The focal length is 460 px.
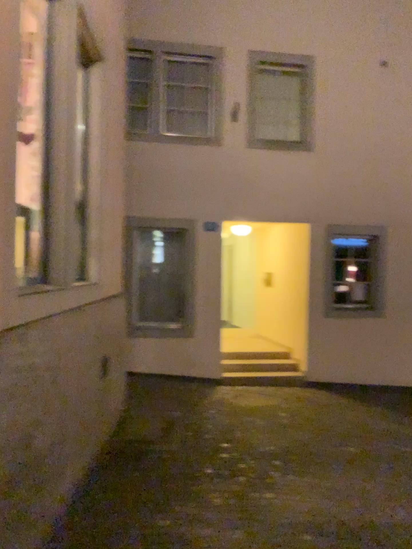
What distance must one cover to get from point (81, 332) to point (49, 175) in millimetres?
1196

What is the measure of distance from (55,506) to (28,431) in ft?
2.27

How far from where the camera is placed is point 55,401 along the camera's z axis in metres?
2.69

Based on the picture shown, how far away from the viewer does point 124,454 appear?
3996 mm

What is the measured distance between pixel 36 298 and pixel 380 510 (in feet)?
9.05

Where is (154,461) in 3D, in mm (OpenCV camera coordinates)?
(-431, 1639, 3904)

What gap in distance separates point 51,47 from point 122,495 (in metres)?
3.15

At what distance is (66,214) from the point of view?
3324 mm

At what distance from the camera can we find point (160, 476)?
360 cm

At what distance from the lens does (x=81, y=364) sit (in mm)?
3430

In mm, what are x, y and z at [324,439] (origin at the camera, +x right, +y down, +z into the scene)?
(1218, 1755, 4703)

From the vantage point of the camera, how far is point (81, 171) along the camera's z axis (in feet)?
13.0

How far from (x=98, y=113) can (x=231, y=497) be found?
355cm

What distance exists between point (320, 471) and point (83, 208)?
2.99 m

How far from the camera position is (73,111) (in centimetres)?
345

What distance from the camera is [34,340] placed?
2.37 meters

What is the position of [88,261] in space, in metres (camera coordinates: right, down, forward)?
(-1.01, -0.06, 3.97)

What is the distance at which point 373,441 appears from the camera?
4781mm
